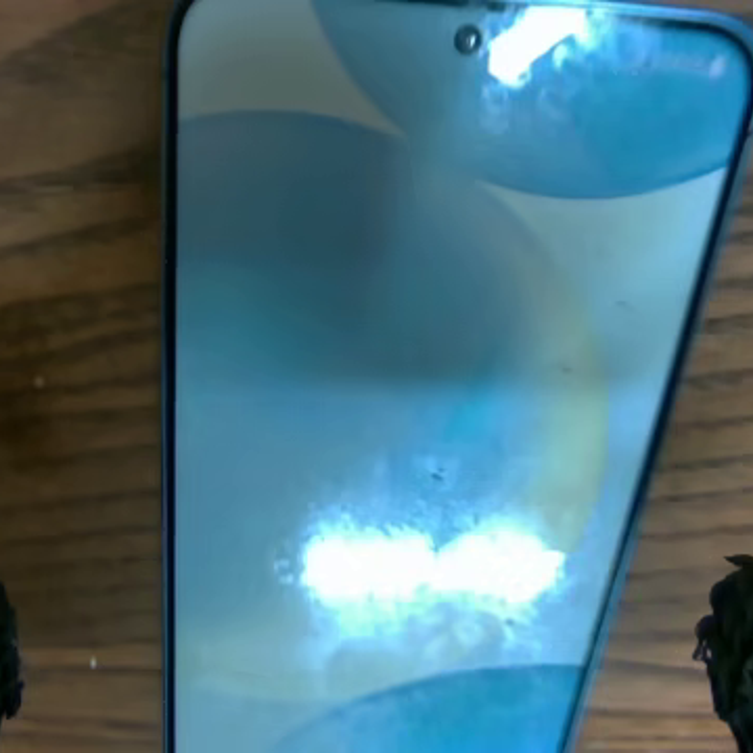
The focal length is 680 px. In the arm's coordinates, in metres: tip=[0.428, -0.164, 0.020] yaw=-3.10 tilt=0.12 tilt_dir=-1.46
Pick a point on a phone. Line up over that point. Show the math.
Phone: pixel (454, 166)
Spot straight below the gripper: (337, 550)
Error right in the picture ≈ 0.015 m
Error up in the picture ≈ 0.060 m
Picture right, in the arm's axes = (cos(yaw), sin(yaw)) = (cos(-3.10), sin(-3.10)) = (-0.999, -0.042)
Picture up, in the arm's axes = (-sin(yaw), cos(yaw)) = (0.042, -0.999)
Move = error right × picture right + error up × picture up = 0.015 × (-0.999, -0.042) + 0.060 × (0.042, -0.999) = (-0.012, -0.061) m
Goal = tip + move = (0.428, -0.164) + (-0.012, -0.061) = (0.416, -0.225) m
Length of the move = √((-0.012)² + (-0.061)²) = 0.062 m
Lined up already (within 0.02 m)? 0.062 ≥ 0.02, so no
